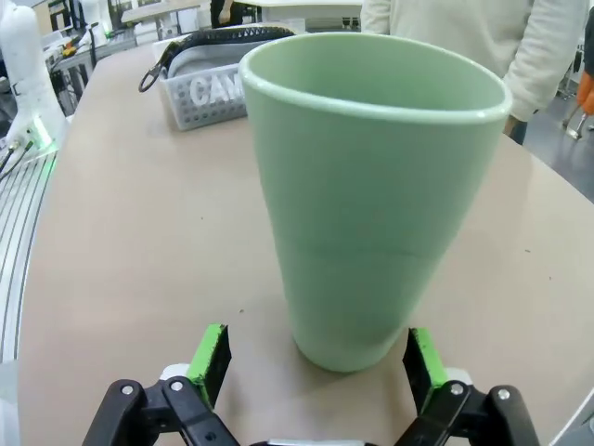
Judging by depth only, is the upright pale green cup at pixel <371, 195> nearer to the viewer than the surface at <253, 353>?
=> Yes
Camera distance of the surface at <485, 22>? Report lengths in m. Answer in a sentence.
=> The estimated depth of the surface at <485, 22> from the camera is 0.430 m.
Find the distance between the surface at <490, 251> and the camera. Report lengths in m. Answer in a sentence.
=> The distance from the camera to the surface at <490, 251> is 0.248 m.
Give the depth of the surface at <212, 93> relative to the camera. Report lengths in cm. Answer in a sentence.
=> The surface at <212, 93> sits 37.6 cm from the camera.
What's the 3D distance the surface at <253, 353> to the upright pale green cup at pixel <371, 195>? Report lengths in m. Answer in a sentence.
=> The straight-line distance between the surface at <253, 353> and the upright pale green cup at pixel <371, 195> is 0.147 m.
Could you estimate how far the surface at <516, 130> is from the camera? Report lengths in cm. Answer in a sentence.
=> The surface at <516, 130> sits 52.0 cm from the camera.
